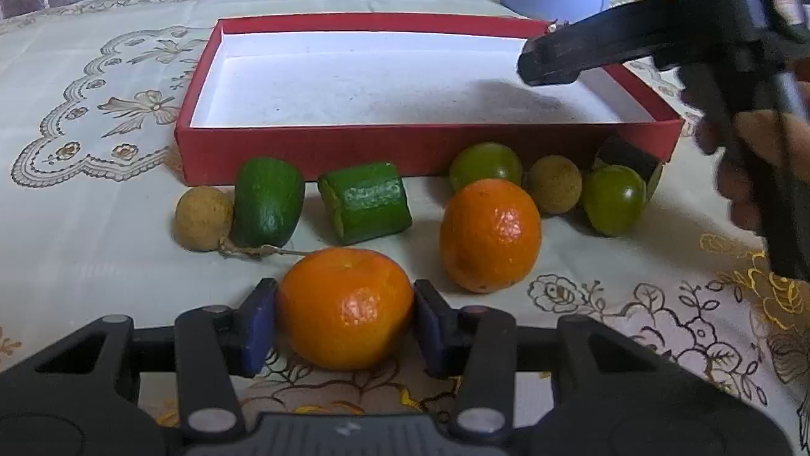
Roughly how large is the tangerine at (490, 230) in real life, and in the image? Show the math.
Real span ≈ 4.3 cm
Edges: (490, 179), (490, 291)
Span in pixels = 291 − 179 = 112 px
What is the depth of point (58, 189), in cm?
22.0
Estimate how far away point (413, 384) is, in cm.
13.8
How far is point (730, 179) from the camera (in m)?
0.15
